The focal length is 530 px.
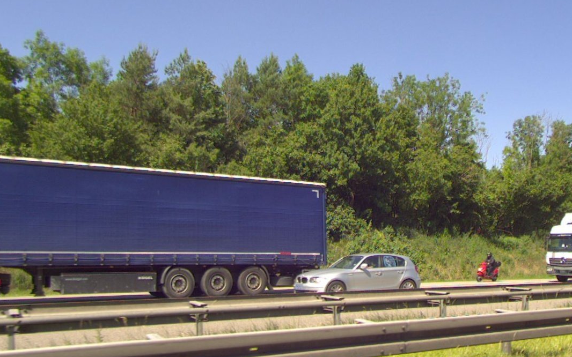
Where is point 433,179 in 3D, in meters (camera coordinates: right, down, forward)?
(11.38, 0.07, 40.55)

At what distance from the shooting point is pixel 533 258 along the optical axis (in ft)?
132

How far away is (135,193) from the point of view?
16.5 m

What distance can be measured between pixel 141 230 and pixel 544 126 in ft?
176

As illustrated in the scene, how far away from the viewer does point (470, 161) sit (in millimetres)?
41772

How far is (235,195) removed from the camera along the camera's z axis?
1806cm

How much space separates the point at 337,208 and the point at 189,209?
581 cm

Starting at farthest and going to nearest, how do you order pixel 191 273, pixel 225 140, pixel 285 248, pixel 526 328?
1. pixel 225 140
2. pixel 285 248
3. pixel 191 273
4. pixel 526 328

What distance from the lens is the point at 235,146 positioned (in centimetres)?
4018

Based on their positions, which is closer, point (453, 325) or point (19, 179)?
point (453, 325)

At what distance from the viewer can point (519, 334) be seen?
5398 millimetres

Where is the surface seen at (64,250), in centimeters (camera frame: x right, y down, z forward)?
(-635, 199, 1524)

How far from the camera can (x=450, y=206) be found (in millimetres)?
40838

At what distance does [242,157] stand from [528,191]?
24.6 m

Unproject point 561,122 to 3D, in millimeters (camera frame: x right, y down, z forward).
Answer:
(33546, -6500, 64263)

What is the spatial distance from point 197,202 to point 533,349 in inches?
513

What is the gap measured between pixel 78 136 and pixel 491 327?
25160mm

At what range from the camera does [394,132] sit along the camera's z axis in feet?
127

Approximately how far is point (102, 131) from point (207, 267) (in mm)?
12732

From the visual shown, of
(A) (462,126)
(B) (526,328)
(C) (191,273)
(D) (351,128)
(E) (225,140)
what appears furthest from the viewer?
(A) (462,126)

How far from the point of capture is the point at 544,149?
6476 cm

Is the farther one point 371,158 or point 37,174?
point 371,158
